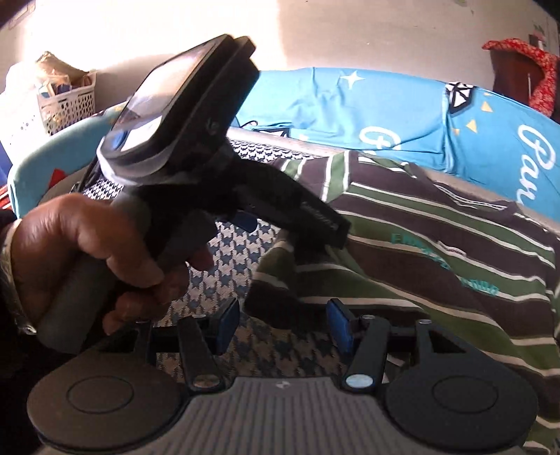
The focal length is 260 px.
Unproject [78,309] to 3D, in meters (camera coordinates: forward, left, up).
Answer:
(0.093, 0.097, -0.032)

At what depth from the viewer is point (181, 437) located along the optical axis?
0.04 m

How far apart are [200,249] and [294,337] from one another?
0.346 feet

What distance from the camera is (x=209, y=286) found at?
0.26 meters

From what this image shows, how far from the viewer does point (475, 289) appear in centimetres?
20.9

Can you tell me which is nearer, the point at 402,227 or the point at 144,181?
the point at 144,181

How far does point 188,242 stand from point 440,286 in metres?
0.23

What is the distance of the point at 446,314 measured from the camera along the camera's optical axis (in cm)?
19.6

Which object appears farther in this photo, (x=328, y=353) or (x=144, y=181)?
(x=328, y=353)

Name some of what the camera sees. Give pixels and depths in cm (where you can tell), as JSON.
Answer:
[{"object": "shirt", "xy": [420, 245], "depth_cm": 24.9}, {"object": "white basket", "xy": [66, 101]}]

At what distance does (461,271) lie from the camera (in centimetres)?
22.7

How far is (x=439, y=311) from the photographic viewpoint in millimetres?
200

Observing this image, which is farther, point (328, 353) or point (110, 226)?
point (328, 353)

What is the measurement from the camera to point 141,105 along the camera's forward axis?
11.0 cm

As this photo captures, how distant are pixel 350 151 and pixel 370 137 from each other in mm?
81

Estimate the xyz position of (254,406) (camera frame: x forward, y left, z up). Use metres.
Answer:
(0.048, 0.006, -0.035)

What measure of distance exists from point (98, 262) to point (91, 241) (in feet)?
0.05

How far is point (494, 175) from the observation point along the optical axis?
0.31 meters
